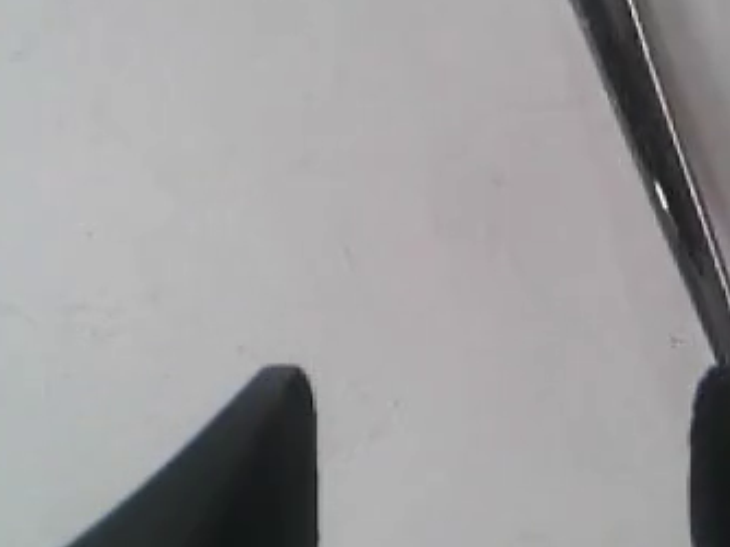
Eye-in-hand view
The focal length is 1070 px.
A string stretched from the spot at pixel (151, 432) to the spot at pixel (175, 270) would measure 0.03 meters.
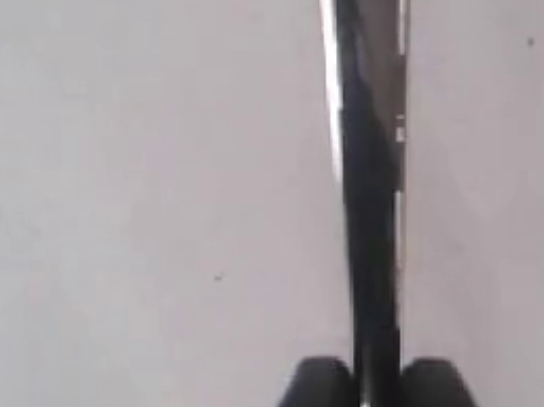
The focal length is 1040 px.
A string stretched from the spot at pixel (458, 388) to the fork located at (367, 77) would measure 0.06 meters.
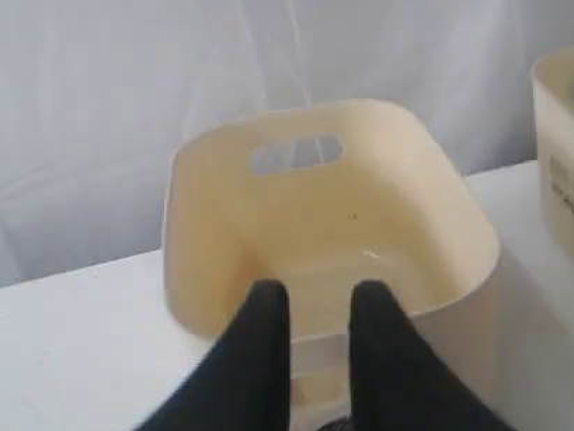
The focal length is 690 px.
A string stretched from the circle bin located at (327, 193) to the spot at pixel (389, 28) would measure 0.17 meters.
